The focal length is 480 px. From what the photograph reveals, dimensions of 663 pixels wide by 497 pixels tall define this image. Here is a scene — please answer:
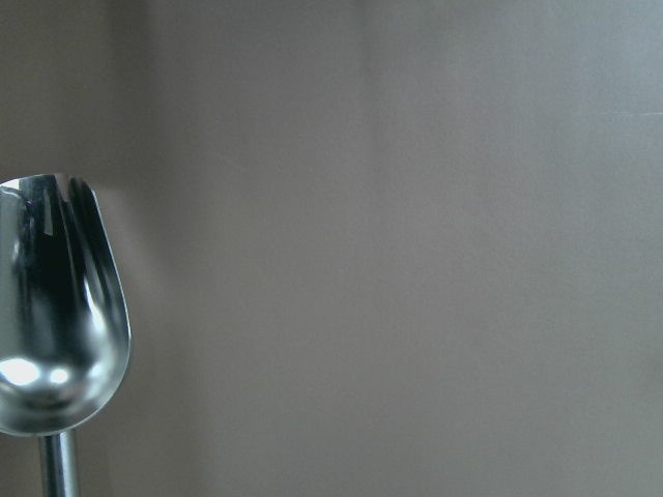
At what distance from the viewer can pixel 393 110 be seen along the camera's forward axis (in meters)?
0.31

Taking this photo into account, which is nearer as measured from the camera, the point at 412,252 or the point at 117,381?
the point at 117,381

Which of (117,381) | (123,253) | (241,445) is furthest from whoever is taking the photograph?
(241,445)

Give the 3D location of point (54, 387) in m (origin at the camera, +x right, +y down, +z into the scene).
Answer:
(-0.161, 0.081, 0.276)

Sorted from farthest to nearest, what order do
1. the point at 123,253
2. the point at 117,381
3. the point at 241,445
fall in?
the point at 241,445 → the point at 123,253 → the point at 117,381

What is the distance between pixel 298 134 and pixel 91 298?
157 mm

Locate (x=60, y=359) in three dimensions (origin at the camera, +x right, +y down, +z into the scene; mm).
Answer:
(-157, 65, 276)

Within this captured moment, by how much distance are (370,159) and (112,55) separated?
16.9cm

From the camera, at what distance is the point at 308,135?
11.94 inches

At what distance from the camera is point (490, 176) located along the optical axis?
0.32m

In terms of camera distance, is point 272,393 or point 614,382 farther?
point 614,382

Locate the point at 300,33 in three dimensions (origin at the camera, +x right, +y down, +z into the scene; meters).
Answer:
(-0.020, -0.132, 0.296)

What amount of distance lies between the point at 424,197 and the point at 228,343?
0.526 ft

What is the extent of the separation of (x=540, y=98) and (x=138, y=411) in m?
0.33

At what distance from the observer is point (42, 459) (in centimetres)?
26.6

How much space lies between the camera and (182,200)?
11.84 inches

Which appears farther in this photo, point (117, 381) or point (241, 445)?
point (241, 445)

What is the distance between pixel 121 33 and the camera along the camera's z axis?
0.29 m

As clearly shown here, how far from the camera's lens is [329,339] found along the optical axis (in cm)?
32.0

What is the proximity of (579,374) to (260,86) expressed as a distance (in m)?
0.29

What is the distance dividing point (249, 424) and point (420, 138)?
220mm

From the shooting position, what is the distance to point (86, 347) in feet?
0.91

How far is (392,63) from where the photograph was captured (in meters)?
0.30
